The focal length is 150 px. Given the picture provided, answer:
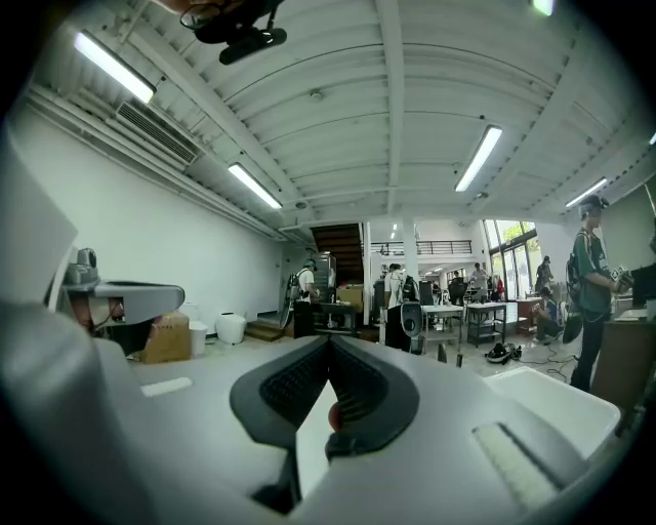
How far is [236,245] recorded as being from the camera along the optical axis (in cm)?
320.6

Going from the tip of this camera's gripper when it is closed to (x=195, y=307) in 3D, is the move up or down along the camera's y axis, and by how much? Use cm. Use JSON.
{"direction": "down", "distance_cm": 73.2}

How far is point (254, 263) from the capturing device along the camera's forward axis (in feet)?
12.304

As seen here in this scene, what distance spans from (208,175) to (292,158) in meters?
1.567

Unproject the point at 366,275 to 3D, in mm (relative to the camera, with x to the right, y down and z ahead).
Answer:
(793, 336, 3371)

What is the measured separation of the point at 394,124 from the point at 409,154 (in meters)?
0.674

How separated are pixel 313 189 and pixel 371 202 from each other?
121.6cm

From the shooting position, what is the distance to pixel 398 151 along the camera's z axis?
5.075 feet

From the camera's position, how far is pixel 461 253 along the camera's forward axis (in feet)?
14.563

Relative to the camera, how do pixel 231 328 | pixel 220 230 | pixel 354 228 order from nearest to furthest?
pixel 231 328
pixel 220 230
pixel 354 228

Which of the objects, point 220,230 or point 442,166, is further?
point 220,230

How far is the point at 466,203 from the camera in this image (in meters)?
2.601

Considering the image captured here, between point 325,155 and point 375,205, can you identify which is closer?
point 325,155

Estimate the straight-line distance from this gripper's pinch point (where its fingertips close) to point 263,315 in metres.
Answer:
4.507

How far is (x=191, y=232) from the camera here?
86.32 inches

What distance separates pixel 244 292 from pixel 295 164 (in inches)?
117.30

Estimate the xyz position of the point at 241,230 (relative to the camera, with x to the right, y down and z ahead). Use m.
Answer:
(-2.116, -0.712, 3.352)

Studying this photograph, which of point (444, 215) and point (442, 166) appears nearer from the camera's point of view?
point (442, 166)

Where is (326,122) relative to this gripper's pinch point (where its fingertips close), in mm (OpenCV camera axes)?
(-39, -1595, 1294)

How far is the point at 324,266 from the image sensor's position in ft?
11.723

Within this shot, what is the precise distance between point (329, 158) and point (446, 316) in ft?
10.655

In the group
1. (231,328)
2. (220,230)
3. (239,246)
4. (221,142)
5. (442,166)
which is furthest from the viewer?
(239,246)

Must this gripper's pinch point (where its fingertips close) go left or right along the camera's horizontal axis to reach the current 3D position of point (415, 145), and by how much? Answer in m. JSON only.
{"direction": "right", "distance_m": 1.096}

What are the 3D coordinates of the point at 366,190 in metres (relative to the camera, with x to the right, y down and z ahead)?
(0.562, -1.098, 2.280)

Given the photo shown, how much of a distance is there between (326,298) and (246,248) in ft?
7.438

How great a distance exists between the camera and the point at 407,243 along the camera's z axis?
2934 mm

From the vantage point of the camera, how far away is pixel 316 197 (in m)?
2.529
